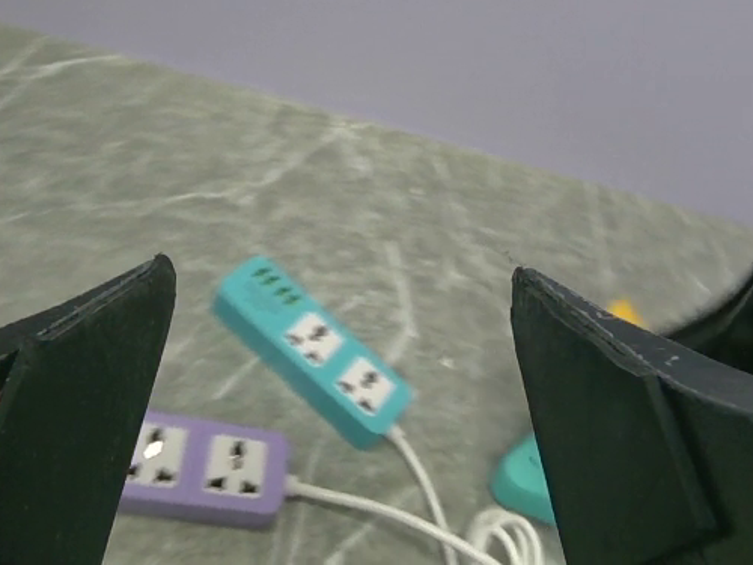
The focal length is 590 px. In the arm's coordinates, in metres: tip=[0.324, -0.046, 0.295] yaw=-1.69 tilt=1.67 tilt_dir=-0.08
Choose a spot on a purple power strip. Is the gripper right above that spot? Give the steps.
Purple power strip: pixel (201, 470)
Going straight down, the gripper lands at: (162, 562)
Offset right in the picture ≈ 0.007 m
Offset up in the picture ≈ 0.041 m
Picture right, in the arm's axes = (cos(yaw), sin(yaw)) = (cos(-1.69), sin(-1.69)) = (-0.119, -0.993)
Picture up, in the arm's axes = (-sin(yaw), cos(yaw)) = (0.993, -0.119)
Move = offset right × picture right + offset up × picture up = 0.007 × (-0.119, -0.993) + 0.041 × (0.993, -0.119) = (0.040, -0.012) m
Target = tip + move = (0.324, -0.046) + (0.040, -0.012) = (0.364, -0.058) m
Distance to move = √(0.040² + (-0.012)²) = 0.042 m
Lined up (within 0.02 m)? 0.042 ≥ 0.02, so no
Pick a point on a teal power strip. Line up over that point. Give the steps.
Teal power strip: pixel (280, 323)
Going straight down, the gripper lands at: (162, 562)
Offset right in the picture ≈ 0.041 m
Offset up in the picture ≈ 0.151 m
Picture right, in the arm's axes = (cos(yaw), sin(yaw)) = (cos(-1.69), sin(-1.69)) = (-0.119, -0.993)
Picture up, in the arm's axes = (-sin(yaw), cos(yaw)) = (0.993, -0.119)
Move = offset right × picture right + offset up × picture up = 0.041 × (-0.119, -0.993) + 0.151 × (0.993, -0.119) = (0.145, -0.059) m
Target = tip + move = (0.324, -0.046) + (0.145, -0.059) = (0.469, -0.105) m
Distance to move = √(0.145² + (-0.059)²) = 0.157 m
Lined up before moving (within 0.02 m)? 0.157 ≥ 0.02, so no
